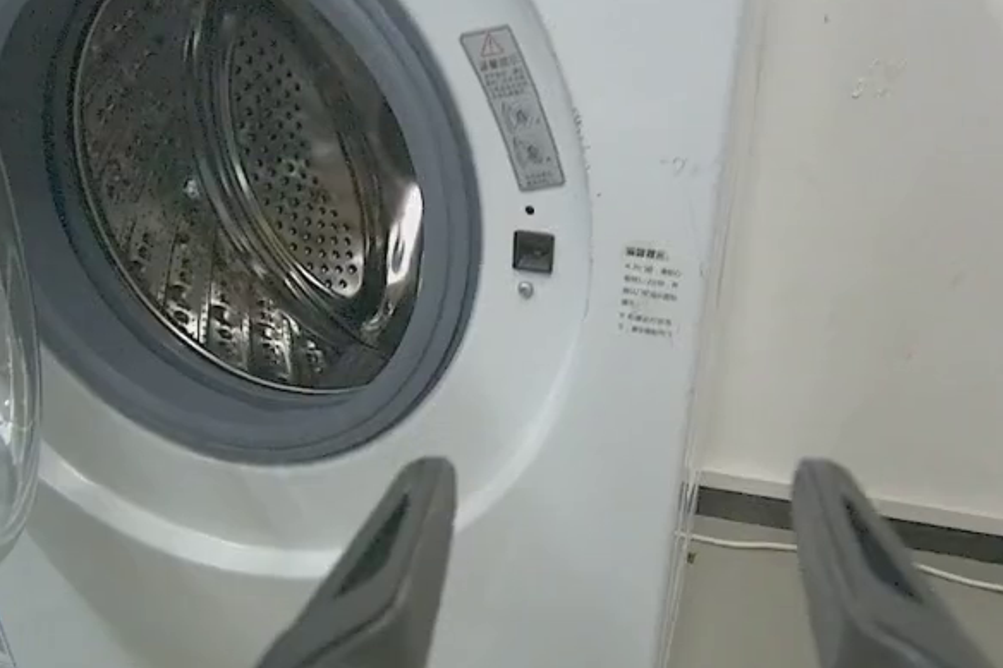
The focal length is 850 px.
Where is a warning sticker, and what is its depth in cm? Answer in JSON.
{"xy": [493, 50], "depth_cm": 42.0}
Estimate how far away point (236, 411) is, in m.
0.573
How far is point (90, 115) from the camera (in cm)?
57.2
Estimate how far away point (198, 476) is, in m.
0.584
